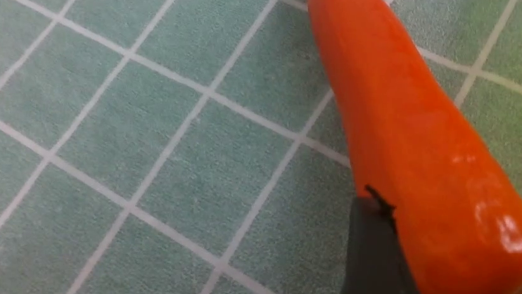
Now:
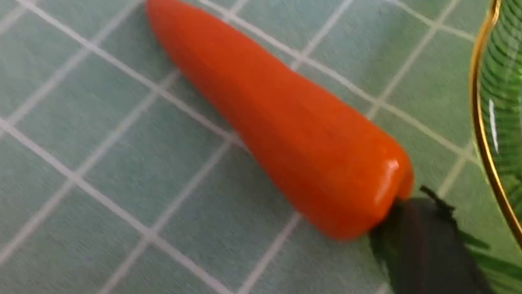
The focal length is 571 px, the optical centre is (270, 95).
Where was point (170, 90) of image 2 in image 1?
[223, 92]
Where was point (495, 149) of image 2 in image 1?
out of view
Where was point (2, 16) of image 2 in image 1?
[34, 35]
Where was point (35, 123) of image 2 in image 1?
[80, 149]
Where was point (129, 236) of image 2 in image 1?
[197, 269]
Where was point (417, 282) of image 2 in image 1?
on the gripper
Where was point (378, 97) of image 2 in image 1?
[472, 65]
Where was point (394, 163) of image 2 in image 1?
moved
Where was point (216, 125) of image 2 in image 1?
[281, 126]
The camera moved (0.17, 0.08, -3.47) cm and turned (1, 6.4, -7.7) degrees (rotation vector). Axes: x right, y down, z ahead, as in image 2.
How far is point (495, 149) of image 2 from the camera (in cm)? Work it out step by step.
Match in image 1: out of view, so can't triangulate
Estimated depth ~ 18.8 cm
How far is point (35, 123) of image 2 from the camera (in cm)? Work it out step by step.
Match in image 1: (80, 149)
Lens distortion: small
Without the rotation = (80, 149) rotated by (-1, -6.4, 7.7) degrees = (-1, 130)
Shift in x = -1 - 35 = -36 px
Pixels from centre = -1 - 270 = -271 px
Depth = (focal length * move right - pixels from centre * move ahead) / shift = (571 * 0.17 - (-271) * (-3.47)) / (-36) = (97.07 - 940.37) / (-36) = -843.3 / (-36) = 23.4 cm
